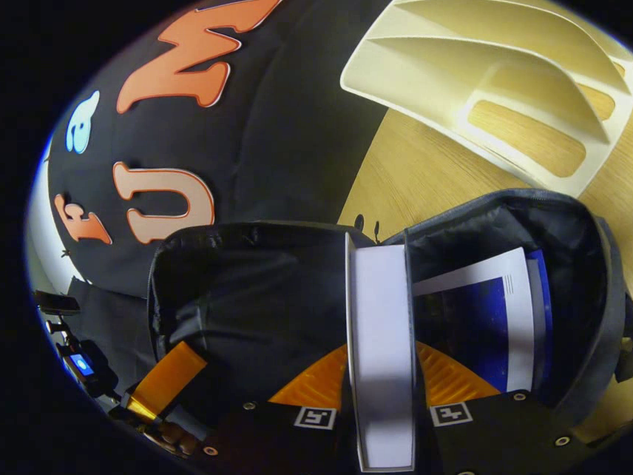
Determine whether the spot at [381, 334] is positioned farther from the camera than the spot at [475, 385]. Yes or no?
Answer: yes
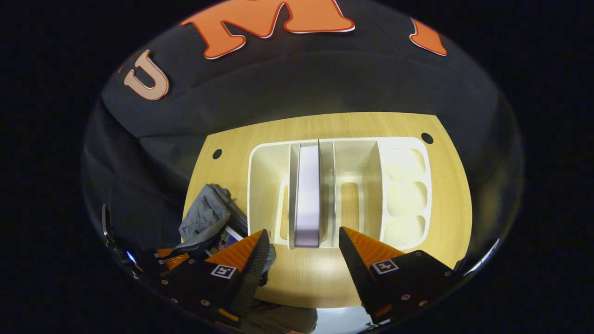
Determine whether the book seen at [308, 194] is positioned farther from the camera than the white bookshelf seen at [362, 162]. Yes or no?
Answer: no
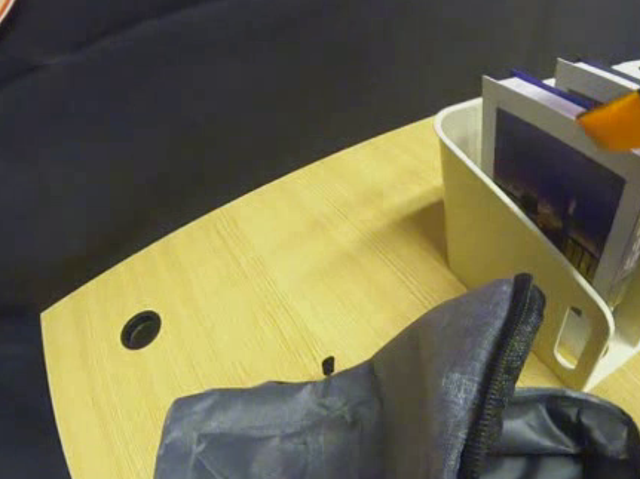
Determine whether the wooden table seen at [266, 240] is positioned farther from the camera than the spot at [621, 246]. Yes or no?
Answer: yes
